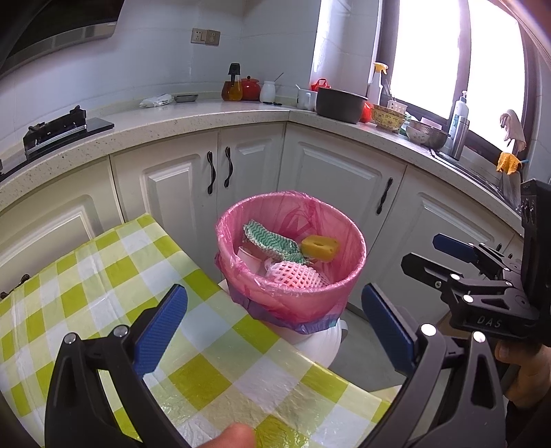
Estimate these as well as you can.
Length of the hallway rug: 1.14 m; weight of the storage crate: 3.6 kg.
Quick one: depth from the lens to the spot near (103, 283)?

It's roughly 261 millimeters from the lens.

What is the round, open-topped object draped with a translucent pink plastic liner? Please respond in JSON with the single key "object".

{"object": "trash bin"}

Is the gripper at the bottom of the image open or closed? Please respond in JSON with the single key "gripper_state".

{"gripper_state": "open"}

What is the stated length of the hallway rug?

1.14 m

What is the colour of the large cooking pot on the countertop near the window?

Black

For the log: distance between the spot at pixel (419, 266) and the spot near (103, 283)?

It's about 421 millimeters.

